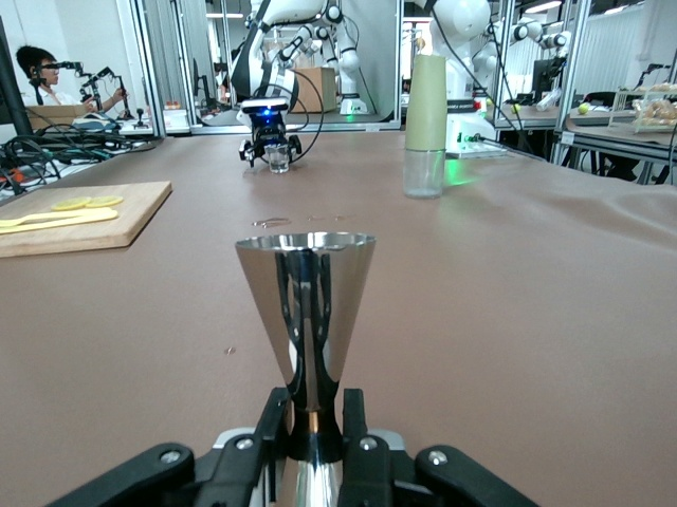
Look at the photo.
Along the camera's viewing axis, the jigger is 12 cm out.
